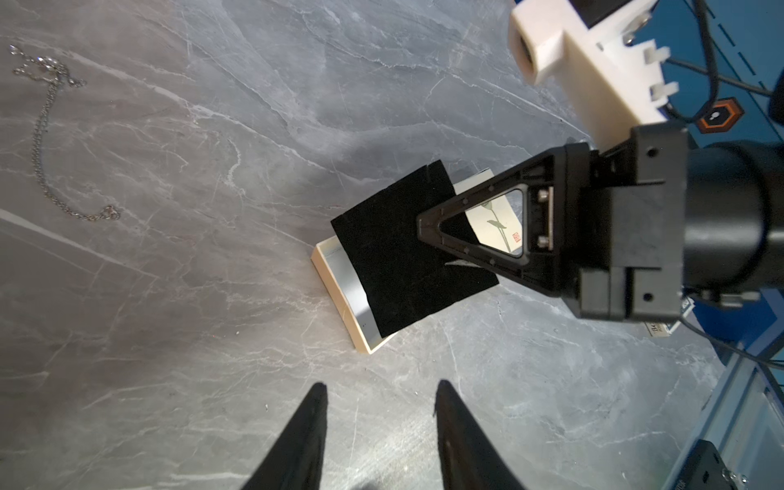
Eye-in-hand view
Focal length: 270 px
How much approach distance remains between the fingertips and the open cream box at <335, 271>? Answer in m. I'd say 0.112 m.
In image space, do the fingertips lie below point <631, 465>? No.
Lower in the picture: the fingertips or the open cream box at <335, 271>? In the picture, the fingertips appear lower than the open cream box at <335, 271>.
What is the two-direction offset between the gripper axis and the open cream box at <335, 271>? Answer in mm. Go 36 mm to the left and 25 mm down.
